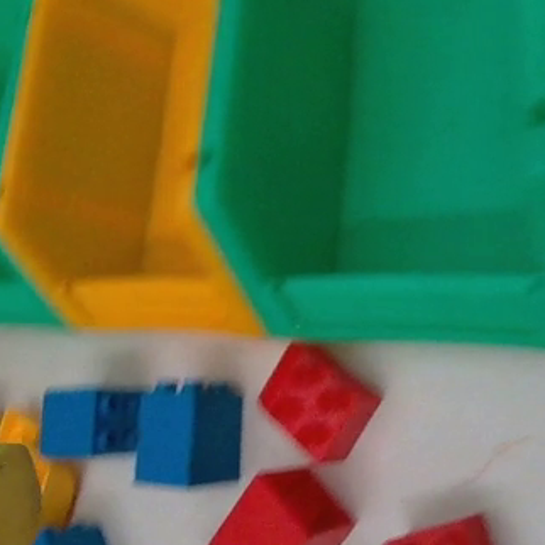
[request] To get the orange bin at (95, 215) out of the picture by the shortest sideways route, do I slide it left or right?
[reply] Left.
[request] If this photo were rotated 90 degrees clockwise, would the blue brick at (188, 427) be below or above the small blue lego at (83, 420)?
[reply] Below.
